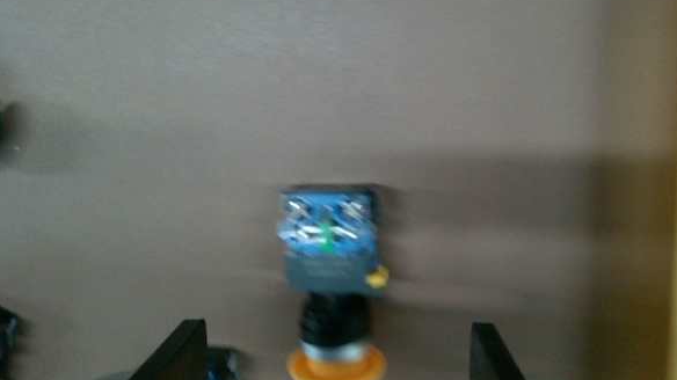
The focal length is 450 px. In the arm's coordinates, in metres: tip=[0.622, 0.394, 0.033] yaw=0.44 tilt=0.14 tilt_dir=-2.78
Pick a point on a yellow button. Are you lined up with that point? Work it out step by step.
Yellow button: at (378, 278)
Where the gripper would land: (348, 319)
Offset right in the image ≈ 0.012 m
Offset up in the image ≈ 0.016 m
Image right, in the arm's axes = (cos(yaw), sin(yaw)) = (cos(0.44), sin(0.44)) = (0.905, 0.426)
Image up, in the arm's axes = (-sin(yaw), cos(yaw)) = (-0.426, 0.905)
Move = offset right × image right + offset up × image up = 0.012 × (0.905, 0.426) + 0.016 × (-0.426, 0.905) = (0.004, 0.020) m
Goal = tip + move = (0.622, 0.394) + (0.004, 0.020) = (0.626, 0.414) m
Length of the move = √(0.004² + 0.020²) = 0.02040 m
Lined up (within 0.02 m)? 0.02040 ≥ 0.02, so no
